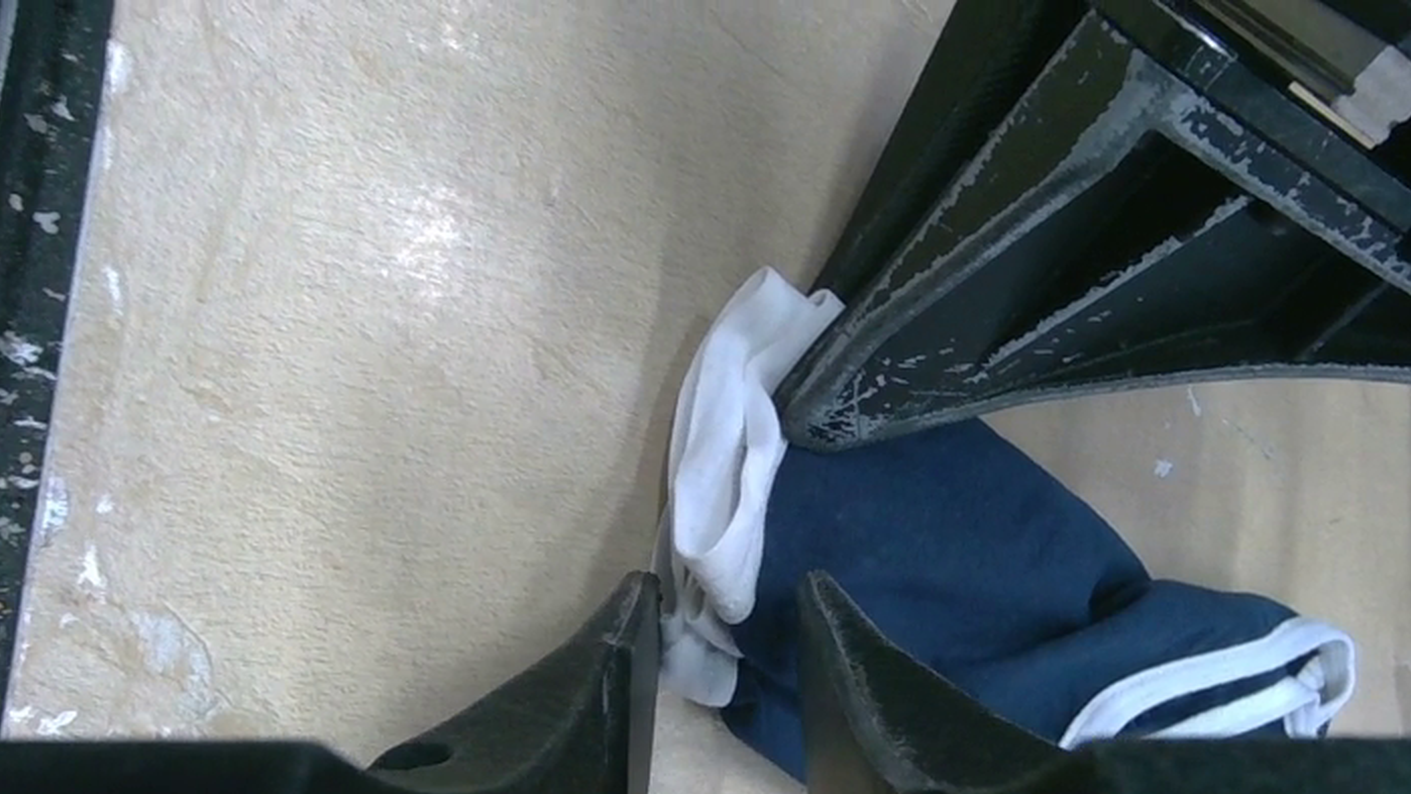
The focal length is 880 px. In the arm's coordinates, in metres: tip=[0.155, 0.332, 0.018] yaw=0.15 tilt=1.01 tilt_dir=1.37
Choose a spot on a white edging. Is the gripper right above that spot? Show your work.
White edging: pixel (737, 433)
Spot straight below the gripper: (727, 589)
Offset right in the image ~ 0.003 m
Offset up in the image ~ 0.027 m
Image right, in the arm's axes = (cos(yaw), sin(yaw)) = (cos(0.15), sin(0.15)) = (0.989, 0.149)
Image up, in the arm's axes = (-sin(yaw), cos(yaw)) = (-0.149, 0.989)
Move = offset right * image right + offset up * image up = 0.003 * (0.989, 0.149) + 0.027 * (-0.149, 0.989) = (-0.001, 0.027) m
Target = tip + move = (0.155, 0.332) + (-0.001, 0.027) = (0.154, 0.359) m
Distance to move = sqrt((-0.001)**2 + 0.027**2) = 0.027 m
Lined up (within 0.02 m)? 0.027 >= 0.02, so no
